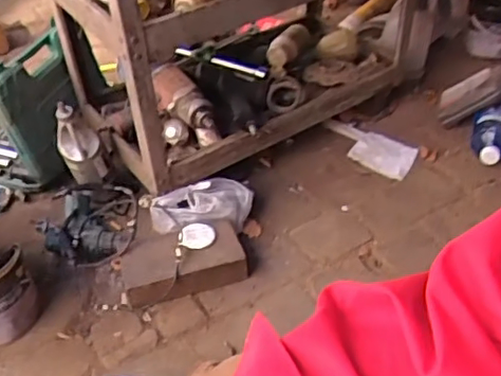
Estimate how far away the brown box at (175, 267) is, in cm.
114.7
